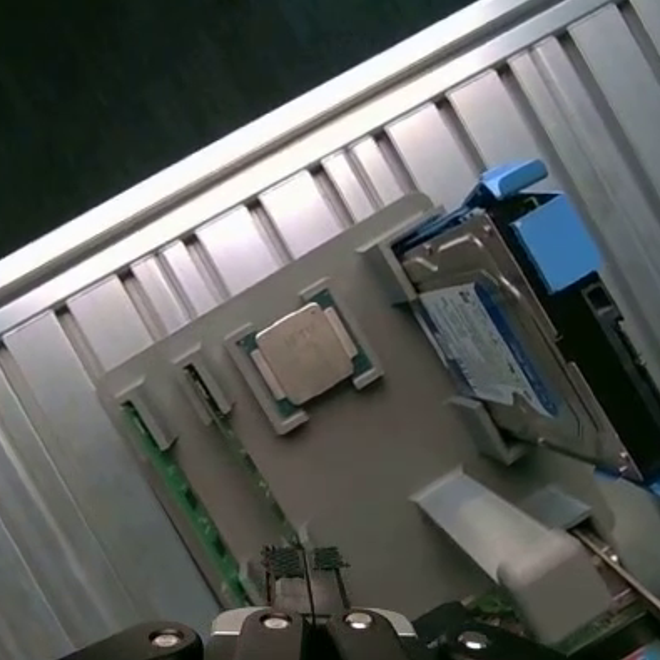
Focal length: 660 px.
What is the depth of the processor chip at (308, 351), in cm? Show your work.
Actual span ≈ 4.9 cm
Opposite edges: (264, 378), (345, 330)
Span in pixels = √((345 - 264)² + (378 - 330)²) = 94 px
Depth = focal length × actual span / span in pixels = 660 × 4.9 / 94 = 34.4 cm
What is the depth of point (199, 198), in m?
0.362
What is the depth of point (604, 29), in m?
0.372
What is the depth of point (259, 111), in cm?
121.5
